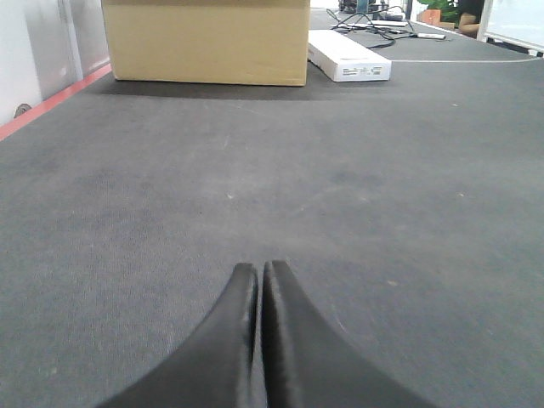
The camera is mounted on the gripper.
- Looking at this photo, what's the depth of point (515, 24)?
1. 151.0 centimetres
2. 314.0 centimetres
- 1. 151.0 centimetres
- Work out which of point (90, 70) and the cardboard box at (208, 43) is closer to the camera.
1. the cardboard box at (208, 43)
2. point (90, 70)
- 1. the cardboard box at (208, 43)
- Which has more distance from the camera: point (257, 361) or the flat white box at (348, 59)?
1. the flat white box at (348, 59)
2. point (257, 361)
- 1. the flat white box at (348, 59)
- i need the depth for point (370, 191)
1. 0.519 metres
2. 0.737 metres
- 1. 0.519 metres
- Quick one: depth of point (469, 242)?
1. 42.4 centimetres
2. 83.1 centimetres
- 1. 42.4 centimetres
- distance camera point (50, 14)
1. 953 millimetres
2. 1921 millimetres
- 1. 953 millimetres
